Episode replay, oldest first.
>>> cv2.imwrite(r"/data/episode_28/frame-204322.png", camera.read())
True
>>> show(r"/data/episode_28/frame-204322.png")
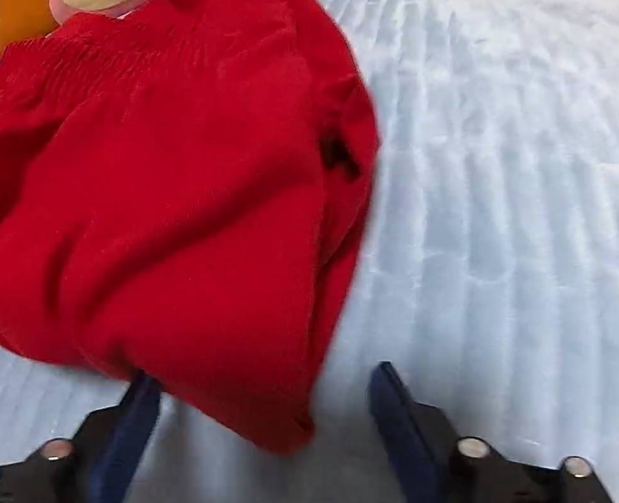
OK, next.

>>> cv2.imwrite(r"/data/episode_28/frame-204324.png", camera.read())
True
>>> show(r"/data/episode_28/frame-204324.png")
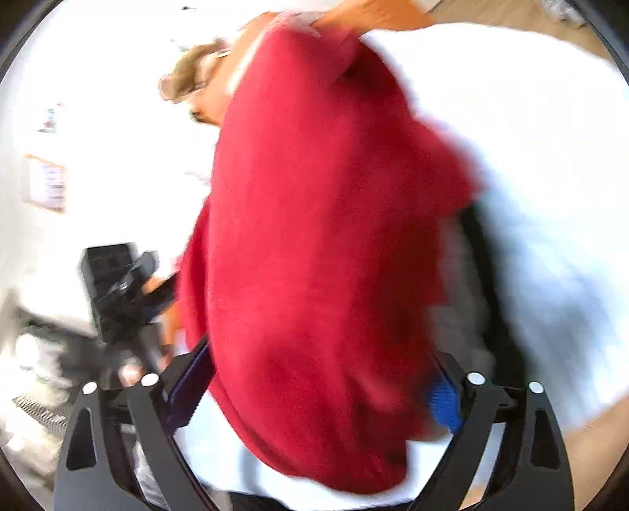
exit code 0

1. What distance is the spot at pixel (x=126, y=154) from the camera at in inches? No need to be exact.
Approximately 39 inches
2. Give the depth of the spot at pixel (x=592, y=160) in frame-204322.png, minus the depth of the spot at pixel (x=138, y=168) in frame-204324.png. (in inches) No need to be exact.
-34 inches
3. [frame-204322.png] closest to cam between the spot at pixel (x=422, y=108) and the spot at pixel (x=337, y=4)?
The spot at pixel (x=422, y=108)
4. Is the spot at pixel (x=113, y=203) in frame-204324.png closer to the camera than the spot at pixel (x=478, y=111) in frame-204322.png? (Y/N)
N
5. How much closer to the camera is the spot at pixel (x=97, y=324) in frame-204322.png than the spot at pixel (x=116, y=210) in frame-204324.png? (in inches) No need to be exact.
40 inches
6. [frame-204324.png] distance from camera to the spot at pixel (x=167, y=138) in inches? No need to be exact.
Approximately 39 inches
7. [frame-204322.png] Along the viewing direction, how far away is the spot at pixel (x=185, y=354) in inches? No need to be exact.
Approximately 4 inches
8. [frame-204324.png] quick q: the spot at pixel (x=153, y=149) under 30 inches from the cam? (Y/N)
N
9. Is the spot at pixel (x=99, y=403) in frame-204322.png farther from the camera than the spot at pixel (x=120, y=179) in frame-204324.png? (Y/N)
N
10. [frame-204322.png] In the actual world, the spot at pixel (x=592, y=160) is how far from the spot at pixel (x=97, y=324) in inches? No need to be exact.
Approximately 9 inches
